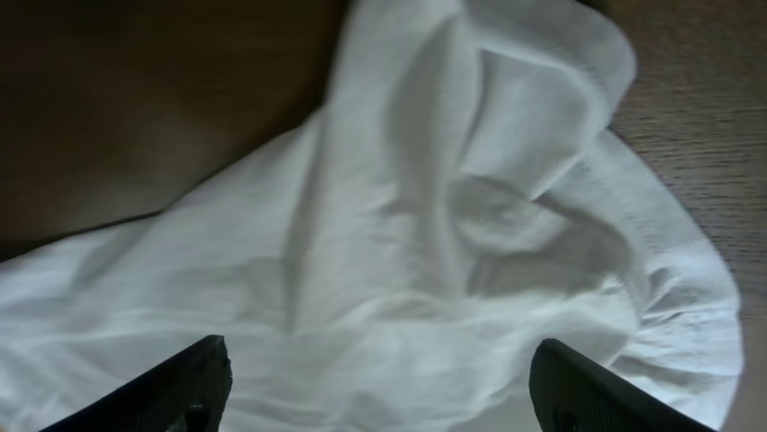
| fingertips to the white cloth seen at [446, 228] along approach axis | 9.5 cm |
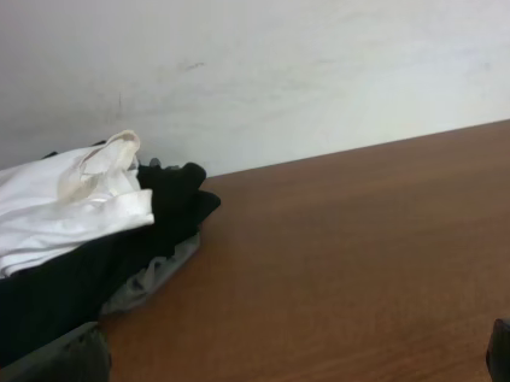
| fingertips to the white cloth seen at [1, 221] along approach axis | 26.5 cm |
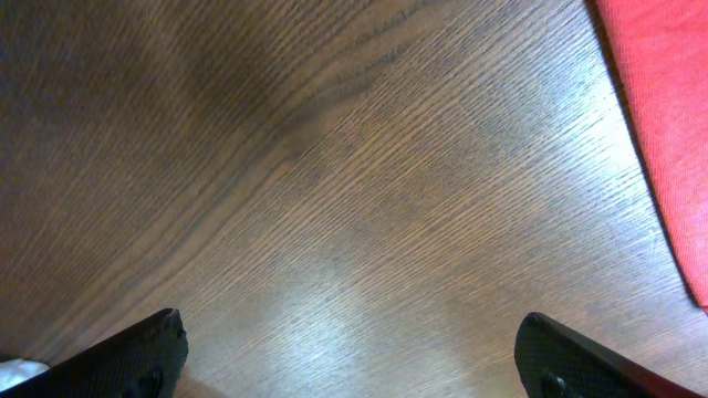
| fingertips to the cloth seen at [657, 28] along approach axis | 6.6 cm |
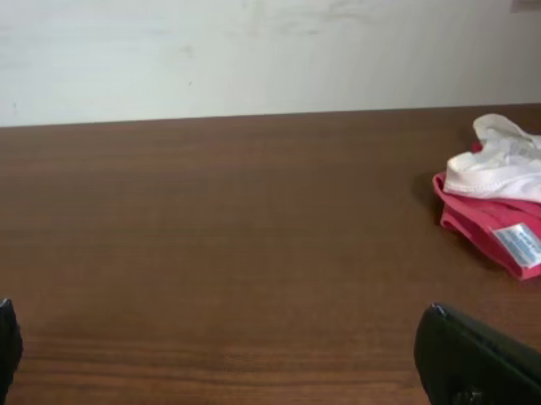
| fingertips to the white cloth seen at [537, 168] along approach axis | 26.6 cm |
